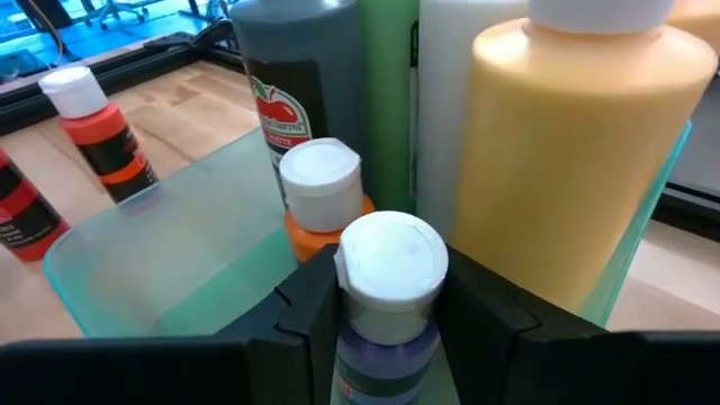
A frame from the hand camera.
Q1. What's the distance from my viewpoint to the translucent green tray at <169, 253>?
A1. about 0.187 m

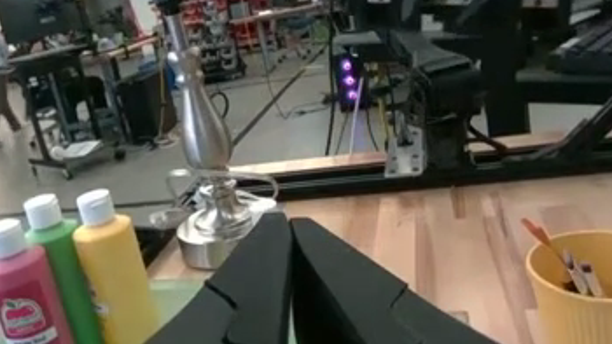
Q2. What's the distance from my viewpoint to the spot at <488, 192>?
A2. about 0.554 m

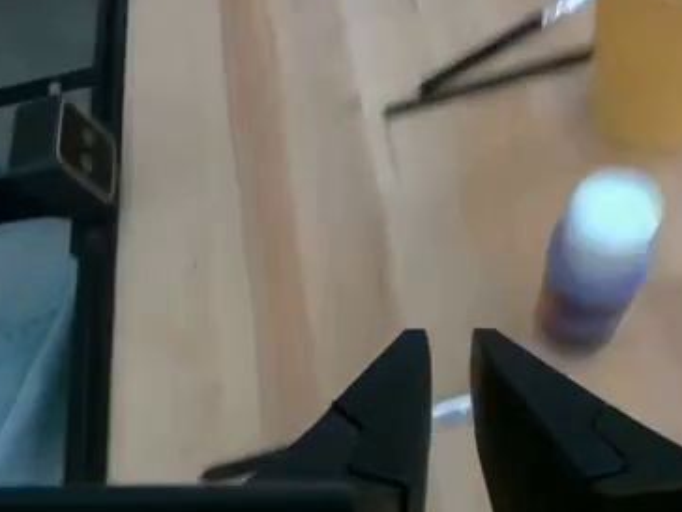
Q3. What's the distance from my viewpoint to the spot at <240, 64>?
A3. about 0.381 m

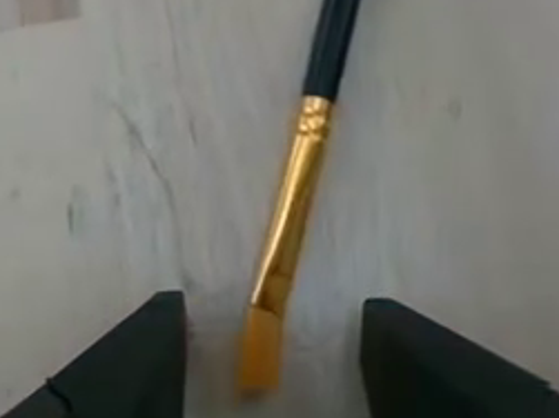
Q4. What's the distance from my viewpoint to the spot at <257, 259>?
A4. about 0.108 m

